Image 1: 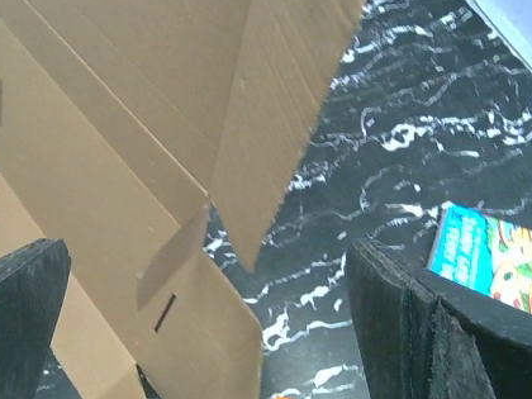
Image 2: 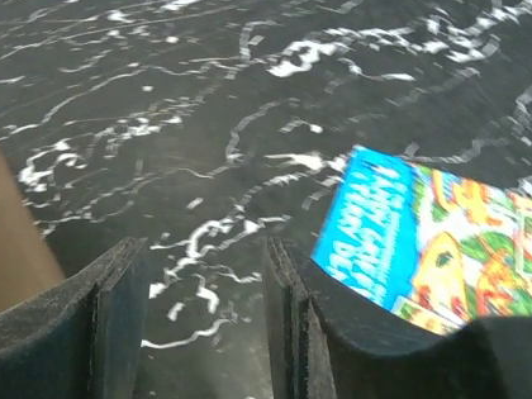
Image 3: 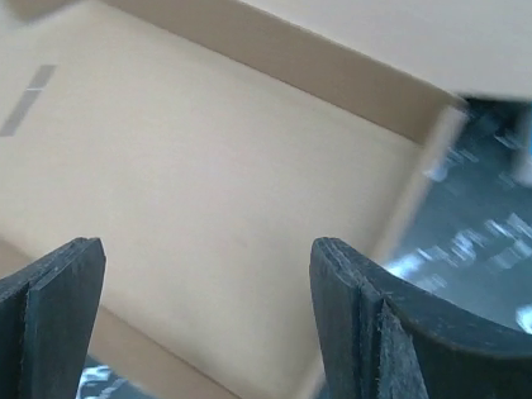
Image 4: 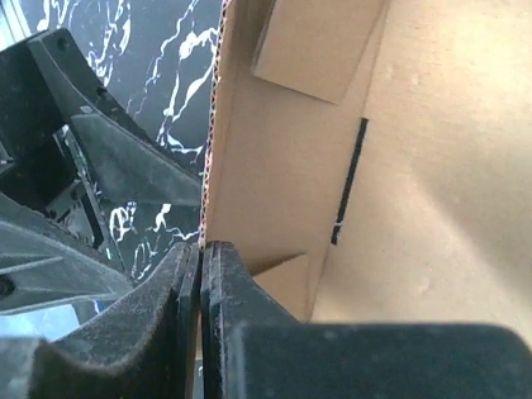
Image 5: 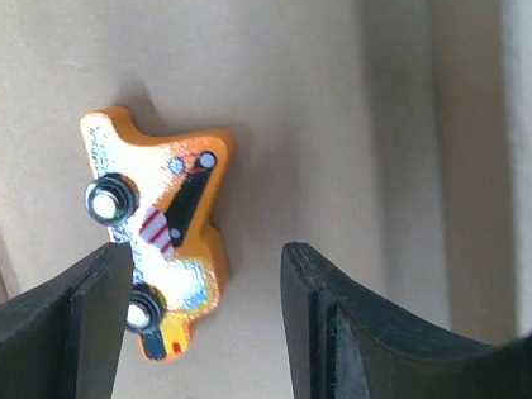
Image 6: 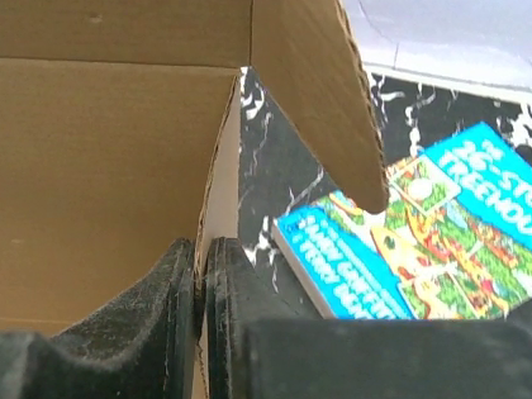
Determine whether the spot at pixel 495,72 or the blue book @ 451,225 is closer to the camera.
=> The blue book @ 451,225
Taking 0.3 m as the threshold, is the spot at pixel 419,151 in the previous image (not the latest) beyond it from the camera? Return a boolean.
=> False
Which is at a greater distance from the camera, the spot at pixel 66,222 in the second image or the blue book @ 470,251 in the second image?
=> The spot at pixel 66,222 in the second image
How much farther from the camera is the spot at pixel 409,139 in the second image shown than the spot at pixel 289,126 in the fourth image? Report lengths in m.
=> 0.137 m
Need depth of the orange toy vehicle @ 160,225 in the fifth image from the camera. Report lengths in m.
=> 0.157 m
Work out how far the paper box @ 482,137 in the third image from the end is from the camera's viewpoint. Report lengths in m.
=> 0.182 m
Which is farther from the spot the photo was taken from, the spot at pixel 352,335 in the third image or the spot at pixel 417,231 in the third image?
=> The spot at pixel 417,231 in the third image
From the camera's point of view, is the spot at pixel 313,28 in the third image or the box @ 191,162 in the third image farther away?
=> The box @ 191,162 in the third image
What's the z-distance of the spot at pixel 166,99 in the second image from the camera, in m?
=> 0.353 m
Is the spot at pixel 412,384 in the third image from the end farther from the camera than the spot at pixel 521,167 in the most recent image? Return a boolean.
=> False
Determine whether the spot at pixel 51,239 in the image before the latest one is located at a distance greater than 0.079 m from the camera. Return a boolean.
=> True
